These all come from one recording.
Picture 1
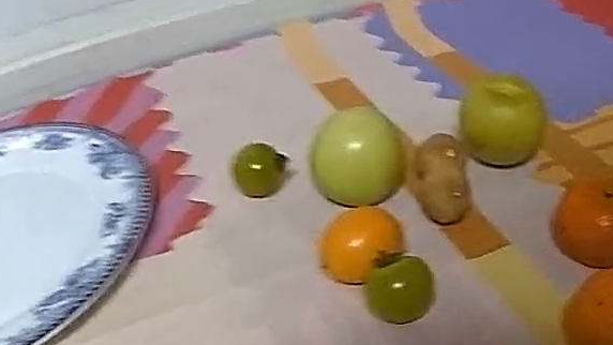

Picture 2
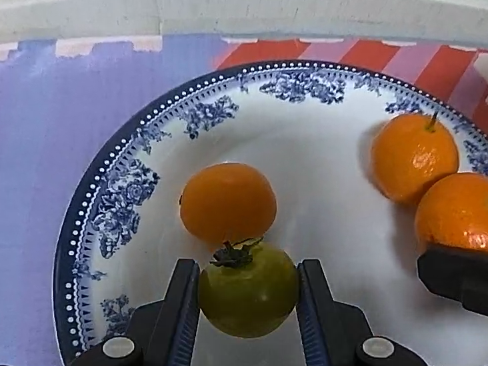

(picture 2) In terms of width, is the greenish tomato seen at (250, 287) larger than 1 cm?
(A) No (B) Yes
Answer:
(B) Yes
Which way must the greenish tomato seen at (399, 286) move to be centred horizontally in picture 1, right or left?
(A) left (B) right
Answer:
(A) left
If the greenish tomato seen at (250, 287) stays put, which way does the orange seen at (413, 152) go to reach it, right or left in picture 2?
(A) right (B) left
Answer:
(B) left
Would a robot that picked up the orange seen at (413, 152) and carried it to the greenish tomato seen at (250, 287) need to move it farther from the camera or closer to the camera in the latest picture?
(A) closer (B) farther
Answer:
(A) closer
